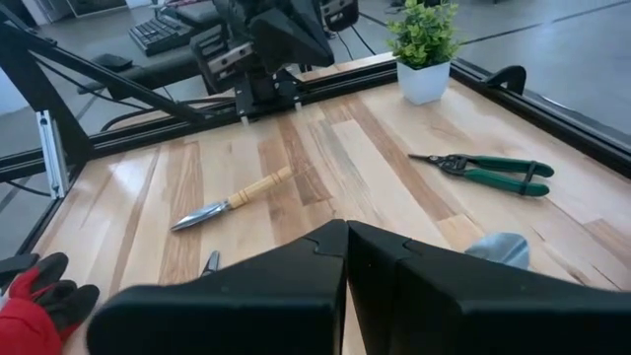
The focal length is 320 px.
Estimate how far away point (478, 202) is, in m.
0.366
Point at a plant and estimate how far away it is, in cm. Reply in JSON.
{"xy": [424, 47], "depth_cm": 49.2}
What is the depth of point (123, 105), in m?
0.756
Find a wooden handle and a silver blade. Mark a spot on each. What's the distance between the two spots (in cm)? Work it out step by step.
Wooden handle: pixel (240, 198), depth: about 42.2 cm
Silver blade: pixel (211, 210), depth: about 41.3 cm
Gap in the image plane: about 3.8 cm
Depth gap = 42.2 - 41.3 = 0.9 cm
Straight-line distance = sqrt(gap in the image plane^2 + depth gap^2) = sqrt(3.8^2 + 0.9^2) = 3.9 cm
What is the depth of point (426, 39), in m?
0.492
